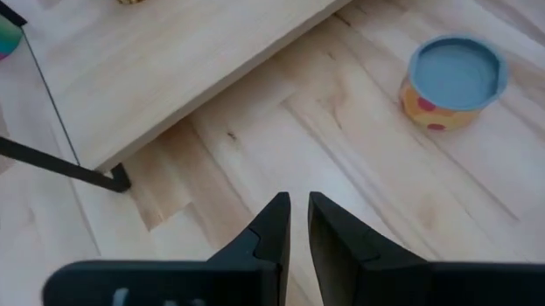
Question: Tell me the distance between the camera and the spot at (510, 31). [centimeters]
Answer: about 24.0 centimeters

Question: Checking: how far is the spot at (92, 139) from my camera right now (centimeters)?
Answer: about 22.0 centimeters

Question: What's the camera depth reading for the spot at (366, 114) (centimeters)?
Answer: about 23.7 centimeters

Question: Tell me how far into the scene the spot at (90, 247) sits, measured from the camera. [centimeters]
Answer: about 23.6 centimeters

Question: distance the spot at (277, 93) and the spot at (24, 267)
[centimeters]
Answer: about 26.6 centimeters

